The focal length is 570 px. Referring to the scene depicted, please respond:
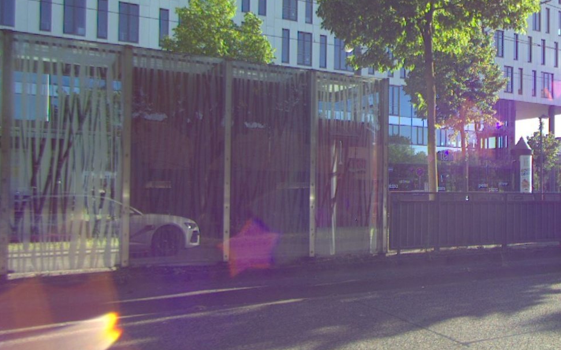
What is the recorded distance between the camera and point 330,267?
8.01 metres

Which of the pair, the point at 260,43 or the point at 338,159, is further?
the point at 260,43

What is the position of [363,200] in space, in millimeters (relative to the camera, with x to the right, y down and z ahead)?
(1261, 370, 8558)

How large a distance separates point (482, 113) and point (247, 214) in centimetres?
1741

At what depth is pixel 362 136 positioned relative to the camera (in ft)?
28.1

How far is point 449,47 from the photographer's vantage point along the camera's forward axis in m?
9.63

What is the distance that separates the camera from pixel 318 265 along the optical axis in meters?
7.93

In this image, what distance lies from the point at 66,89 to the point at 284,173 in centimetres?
281

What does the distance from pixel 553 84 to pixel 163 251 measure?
6102 centimetres

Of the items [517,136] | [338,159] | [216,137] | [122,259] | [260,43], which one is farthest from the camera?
[517,136]

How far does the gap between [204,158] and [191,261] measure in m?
1.29

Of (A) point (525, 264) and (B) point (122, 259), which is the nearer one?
(B) point (122, 259)

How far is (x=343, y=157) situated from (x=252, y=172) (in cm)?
140

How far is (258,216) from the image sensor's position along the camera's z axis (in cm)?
800

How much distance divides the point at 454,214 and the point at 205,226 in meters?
3.98

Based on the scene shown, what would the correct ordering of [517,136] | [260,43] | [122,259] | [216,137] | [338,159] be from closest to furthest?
[122,259] < [216,137] < [338,159] < [260,43] < [517,136]

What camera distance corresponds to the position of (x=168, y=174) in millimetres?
7545

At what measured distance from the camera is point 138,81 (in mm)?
7433

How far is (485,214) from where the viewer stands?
925 cm

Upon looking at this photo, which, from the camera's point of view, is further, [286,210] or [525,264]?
[525,264]

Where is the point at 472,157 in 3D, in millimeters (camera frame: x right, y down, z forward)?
(19108, -1758, 54447)

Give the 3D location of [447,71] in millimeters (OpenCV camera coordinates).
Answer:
(6623, -4010, 22033)

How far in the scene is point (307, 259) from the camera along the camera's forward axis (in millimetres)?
8009
